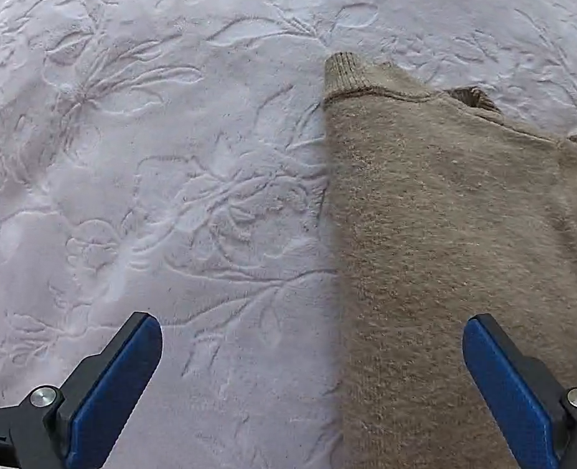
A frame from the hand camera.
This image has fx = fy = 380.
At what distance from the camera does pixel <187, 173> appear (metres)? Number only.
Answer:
0.19
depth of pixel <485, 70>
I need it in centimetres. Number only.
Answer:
21
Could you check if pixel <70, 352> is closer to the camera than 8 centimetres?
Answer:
No
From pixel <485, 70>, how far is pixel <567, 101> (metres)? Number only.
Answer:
0.09
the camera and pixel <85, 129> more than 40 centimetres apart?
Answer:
No
